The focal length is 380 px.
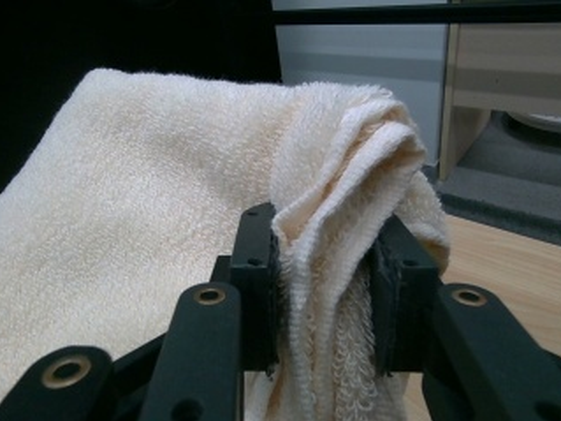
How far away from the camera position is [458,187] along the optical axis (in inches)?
58.26

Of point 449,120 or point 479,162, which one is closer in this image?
point 449,120

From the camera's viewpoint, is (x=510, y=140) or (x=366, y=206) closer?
(x=366, y=206)

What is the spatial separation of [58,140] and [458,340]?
0.17m

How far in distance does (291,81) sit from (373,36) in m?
0.40

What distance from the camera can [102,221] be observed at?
138 mm

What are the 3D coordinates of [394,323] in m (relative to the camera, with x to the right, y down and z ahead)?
(0.023, 0.022, 0.076)

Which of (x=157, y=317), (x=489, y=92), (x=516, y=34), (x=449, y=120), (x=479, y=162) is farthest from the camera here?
(x=479, y=162)

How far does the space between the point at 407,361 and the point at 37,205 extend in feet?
0.48

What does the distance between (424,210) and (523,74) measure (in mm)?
1351

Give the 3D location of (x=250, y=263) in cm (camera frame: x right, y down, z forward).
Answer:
(-0.6, 1.1, 7.7)

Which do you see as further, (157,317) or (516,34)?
(516,34)

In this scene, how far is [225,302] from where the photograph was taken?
6.8cm

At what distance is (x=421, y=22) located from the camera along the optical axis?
101.4cm

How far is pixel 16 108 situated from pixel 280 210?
105.5 cm

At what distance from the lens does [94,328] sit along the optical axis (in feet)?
0.39

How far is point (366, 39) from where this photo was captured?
53.58 inches

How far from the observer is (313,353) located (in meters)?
0.08

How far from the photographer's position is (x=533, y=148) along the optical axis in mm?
1595

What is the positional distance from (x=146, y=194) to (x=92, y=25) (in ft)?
3.51

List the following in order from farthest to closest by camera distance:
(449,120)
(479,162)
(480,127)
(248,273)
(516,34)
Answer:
(480,127), (479,162), (449,120), (516,34), (248,273)

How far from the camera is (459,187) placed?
1.48 meters

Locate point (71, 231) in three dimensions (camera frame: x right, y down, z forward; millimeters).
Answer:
(-76, 8, 139)
